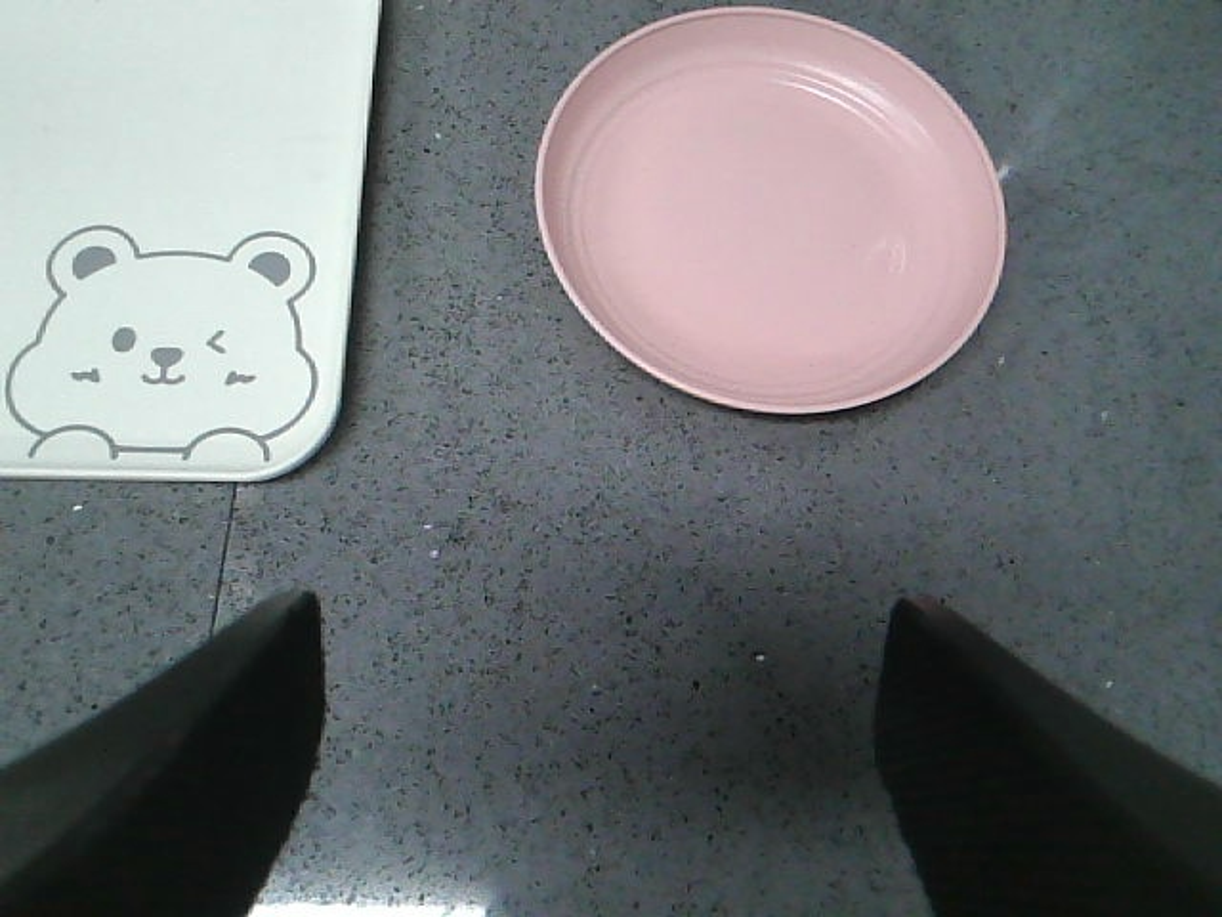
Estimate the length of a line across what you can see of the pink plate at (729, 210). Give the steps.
Real span ≈ 19.7 cm
Edges: (539, 210), (1003, 210)
Span in pixels = 1003 - 539 = 464 px
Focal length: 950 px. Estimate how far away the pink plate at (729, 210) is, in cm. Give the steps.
Distance = focal length · real span / span in pixels = 950 · 19.7 / 464 = 40.3 cm
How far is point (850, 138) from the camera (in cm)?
43.8
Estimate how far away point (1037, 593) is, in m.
0.376
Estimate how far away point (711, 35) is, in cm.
43.6
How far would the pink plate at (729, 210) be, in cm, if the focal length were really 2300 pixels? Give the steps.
Distance = focal length · real span / span in pixels = 2300 · 19.7 / 464 = 97.7 cm
